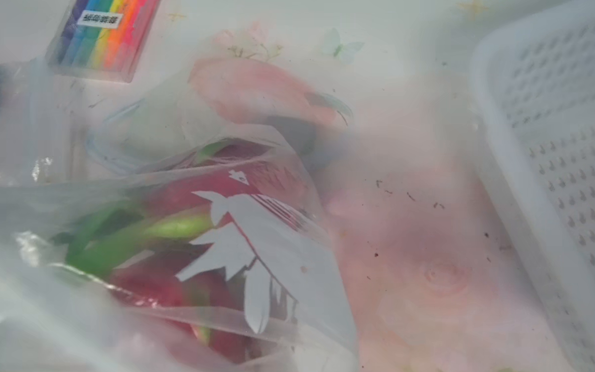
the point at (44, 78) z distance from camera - 40.2 cm
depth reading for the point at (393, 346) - 26.2 cm
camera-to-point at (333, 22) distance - 39.7 cm
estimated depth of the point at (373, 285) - 28.3 cm
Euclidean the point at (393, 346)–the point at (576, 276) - 13.7 cm
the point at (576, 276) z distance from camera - 17.4 cm
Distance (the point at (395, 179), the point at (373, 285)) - 9.6 cm
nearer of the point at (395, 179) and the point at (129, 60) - the point at (395, 179)
